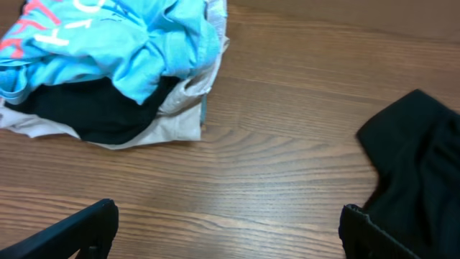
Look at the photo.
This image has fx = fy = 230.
Q: Does the garment seen at (157, 37) lie closer than 10 centimeters to the tips of the claw? Write 1 for yes and 0 for no.
A: 0
Q: Figure out whether the black fabric seen at (87, 104) lies left or right of the hand.
A: left
Q: What's the approach-axis offset to the black fabric seen at (87, 104) from the fingertips in centimeters? Roughly is fine. Digits only.
A: 17
